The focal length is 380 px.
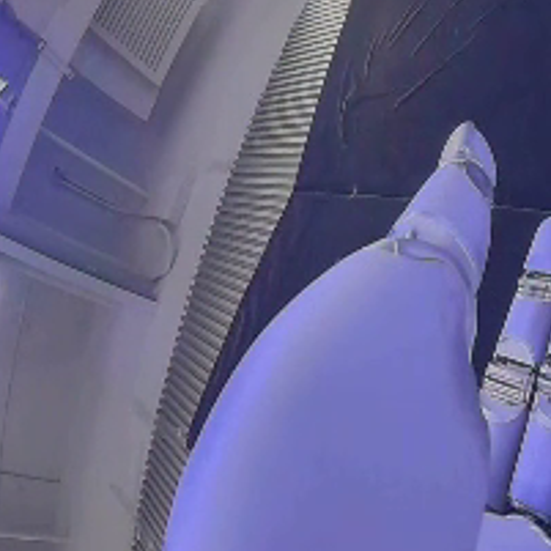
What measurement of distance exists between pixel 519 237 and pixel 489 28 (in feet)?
1.728

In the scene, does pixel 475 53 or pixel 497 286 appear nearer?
pixel 497 286

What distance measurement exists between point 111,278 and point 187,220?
1.436ft

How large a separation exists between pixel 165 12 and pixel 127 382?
148.5 cm

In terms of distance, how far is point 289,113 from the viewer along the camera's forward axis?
1417 mm

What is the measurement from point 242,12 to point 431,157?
1.662 meters

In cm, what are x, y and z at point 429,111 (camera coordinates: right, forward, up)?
(37.9, 88.3, 35.4)

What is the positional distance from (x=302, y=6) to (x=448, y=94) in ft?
3.658

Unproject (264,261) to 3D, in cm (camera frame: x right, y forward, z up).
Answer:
(-3.6, 124.6, 3.5)

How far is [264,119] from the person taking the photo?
1560 millimetres

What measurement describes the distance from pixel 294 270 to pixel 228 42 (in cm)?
137.8

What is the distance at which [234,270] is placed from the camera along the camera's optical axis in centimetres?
138.1

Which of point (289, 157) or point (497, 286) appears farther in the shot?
point (289, 157)

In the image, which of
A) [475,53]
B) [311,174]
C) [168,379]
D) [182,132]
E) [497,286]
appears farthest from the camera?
[182,132]

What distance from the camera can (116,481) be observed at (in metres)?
1.585

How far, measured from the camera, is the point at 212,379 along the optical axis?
127.8cm

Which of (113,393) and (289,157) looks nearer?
(289,157)

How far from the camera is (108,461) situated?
5.317ft

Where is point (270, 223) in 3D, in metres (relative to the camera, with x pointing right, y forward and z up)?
(-0.021, 1.292, 0.140)

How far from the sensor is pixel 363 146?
1039 mm

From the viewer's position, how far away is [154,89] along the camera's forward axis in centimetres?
195.0

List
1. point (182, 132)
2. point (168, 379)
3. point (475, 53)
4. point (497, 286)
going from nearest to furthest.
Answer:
point (497, 286) → point (475, 53) → point (168, 379) → point (182, 132)

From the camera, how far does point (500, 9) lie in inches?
31.17
